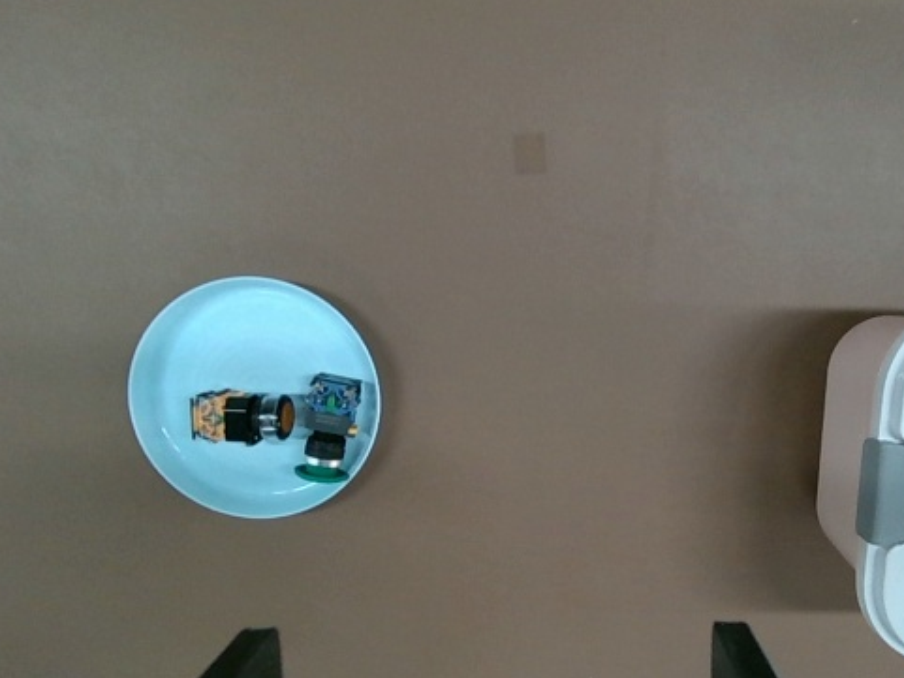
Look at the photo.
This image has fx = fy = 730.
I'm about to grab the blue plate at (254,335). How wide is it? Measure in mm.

184 millimeters

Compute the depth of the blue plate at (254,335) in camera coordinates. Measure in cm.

54.7 centimeters

